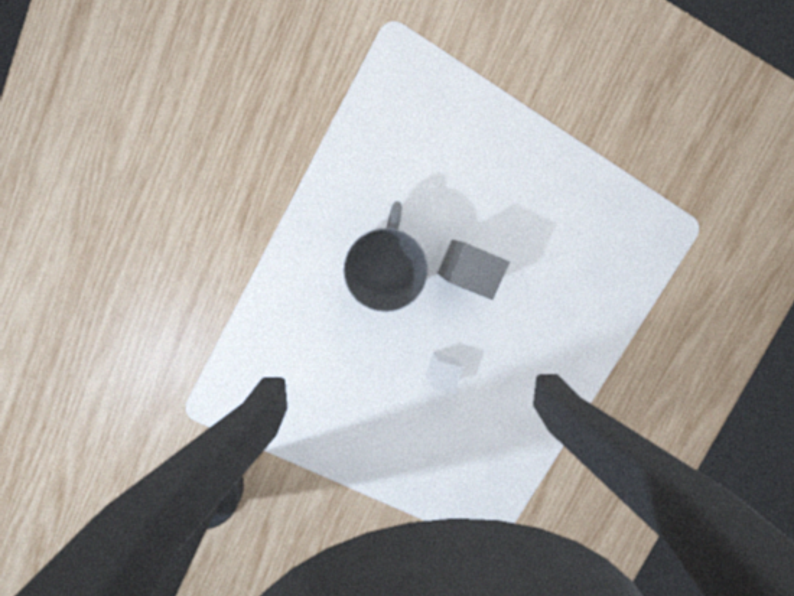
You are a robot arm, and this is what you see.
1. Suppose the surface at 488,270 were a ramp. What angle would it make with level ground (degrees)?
0 deg.
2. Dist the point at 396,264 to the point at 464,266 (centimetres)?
8.8 cm.
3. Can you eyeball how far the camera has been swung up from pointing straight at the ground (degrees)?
12 deg.
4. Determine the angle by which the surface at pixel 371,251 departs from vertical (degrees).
90 deg.
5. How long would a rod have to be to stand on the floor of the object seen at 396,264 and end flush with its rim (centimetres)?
6.4 cm.
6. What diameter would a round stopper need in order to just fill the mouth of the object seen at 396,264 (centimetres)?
8.0 cm.
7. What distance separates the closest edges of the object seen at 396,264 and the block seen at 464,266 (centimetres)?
2.2 cm.
